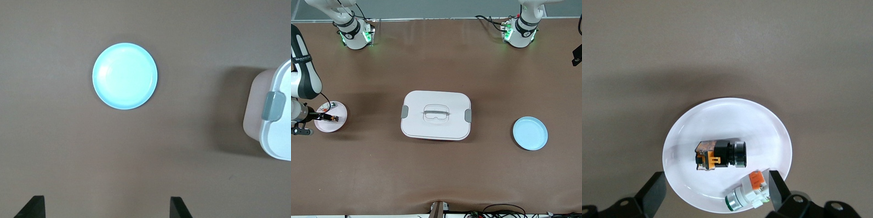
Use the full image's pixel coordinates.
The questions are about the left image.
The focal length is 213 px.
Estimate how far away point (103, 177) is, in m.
0.684
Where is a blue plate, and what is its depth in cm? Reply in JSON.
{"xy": [124, 76], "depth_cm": 61.8}
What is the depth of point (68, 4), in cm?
59.3
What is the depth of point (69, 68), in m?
0.626
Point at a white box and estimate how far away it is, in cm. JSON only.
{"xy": [276, 118], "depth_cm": 47.1}
